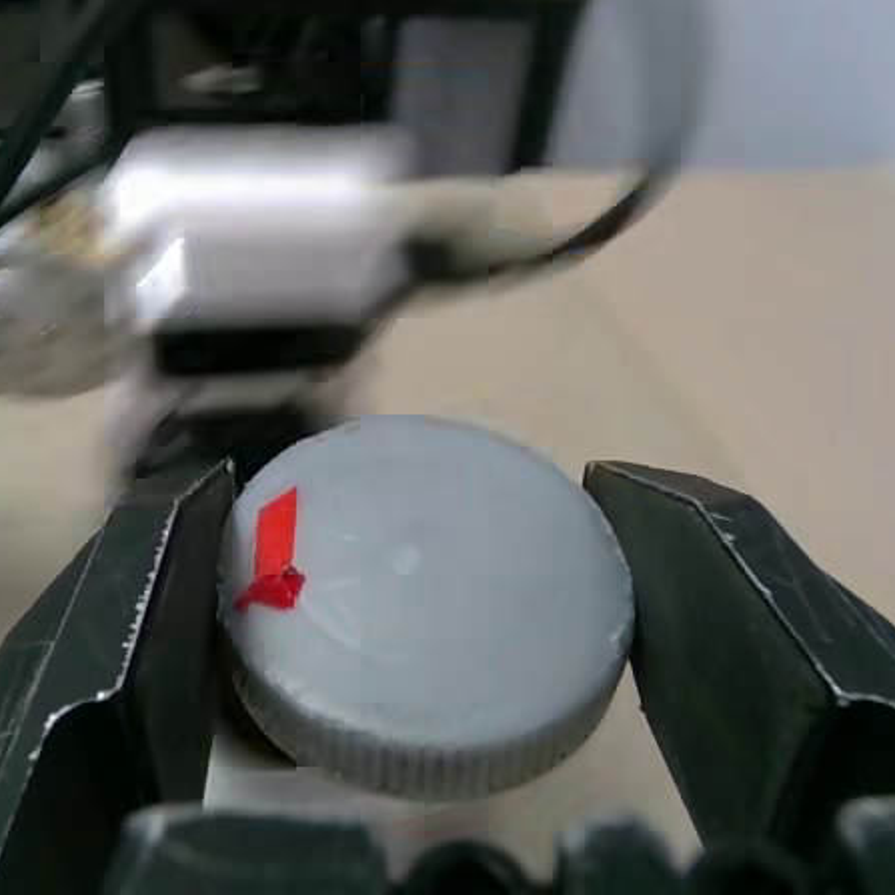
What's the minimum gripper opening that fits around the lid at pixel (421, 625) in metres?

Approx. 0.043 m

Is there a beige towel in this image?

No

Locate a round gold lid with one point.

Not in the image

